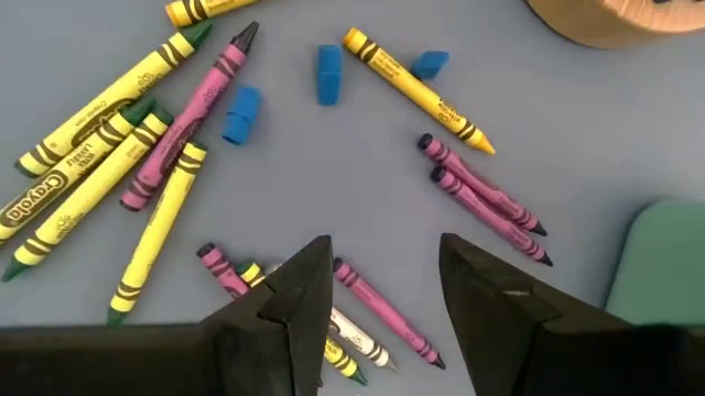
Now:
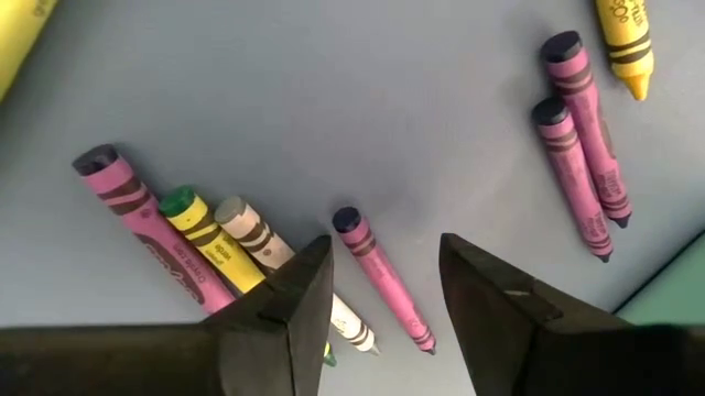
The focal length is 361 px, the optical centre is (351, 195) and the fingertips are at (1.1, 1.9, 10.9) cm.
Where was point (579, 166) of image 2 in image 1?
[474, 199]
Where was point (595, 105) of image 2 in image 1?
[460, 164]
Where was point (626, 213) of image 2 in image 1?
[534, 224]
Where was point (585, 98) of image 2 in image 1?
[451, 162]
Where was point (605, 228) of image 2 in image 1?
[525, 237]
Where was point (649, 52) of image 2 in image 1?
[476, 130]
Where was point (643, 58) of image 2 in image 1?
[475, 133]
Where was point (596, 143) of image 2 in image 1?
[477, 184]
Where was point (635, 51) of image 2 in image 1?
[467, 131]
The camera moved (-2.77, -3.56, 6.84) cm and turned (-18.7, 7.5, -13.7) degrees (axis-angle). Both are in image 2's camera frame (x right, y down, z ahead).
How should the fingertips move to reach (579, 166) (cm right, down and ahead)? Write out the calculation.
Match in image 1: (474, 199)
Lens distortion: small
Without the rotation = (474, 199) rotated by (18.7, -7.5, 13.7) degrees = (437, 105)
Parallax in x = 437 - 579 = -142 px
Pixels from centre = 437 - 351 = 86 px
Depth = (focal length × move right - pixels from centre × move ahead) / parallax = (361 × (-2.77) - 86 × 6.84) / (-142) = (-999.97 - 588.24) / (-142) = -1588.21 / (-142) = 11.2 cm
Right of the camera = (x - centre x) × depth / focal length = (579 - 351) × 11.2 / 361 = 7.1 cm
Down from the camera = (y - centre y) × depth / focal length = (166 - 195) × 11.2 / 361 = -0.9 cm
Offset = (right, down, depth) - fingertips = (7.1, -0.9, 11.2) - (1.1, 1.9, 10.9) = (6.0, -2.8, 0.3) cm
Between the fingers? no
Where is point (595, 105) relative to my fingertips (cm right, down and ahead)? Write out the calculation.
Match in image 1: (460, 164)
Lens distortion: small
Without the rotation = (460, 164) rotated by (18.7, -7.5, 13.7) degrees = (435, 65)
Parallax in x = 435 - 595 = -160 px
Pixels from centre = 435 - 351 = 84 px
Depth = (focal length × move right - pixels from centre × move ahead) / parallax = (361 × (-2.77) - 84 × 6.84) / (-160) = (-999.97 - 574.56) / (-160) = -1574.53 / (-160) = 9.8 cm
Right of the camera = (x - centre x) × depth / focal length = (595 - 351) × 9.8 / 361 = 6.6 cm
Down from the camera = (y - centre y) × depth / focal length = (105 - 195) × 9.8 / 361 = -2.4 cm
Offset = (right, down, depth) - fingertips = (6.6, -2.4, 9.8) - (1.1, 1.9, 10.9) = (5.5, -4.3, -1.1) cm
Between the fingers? no
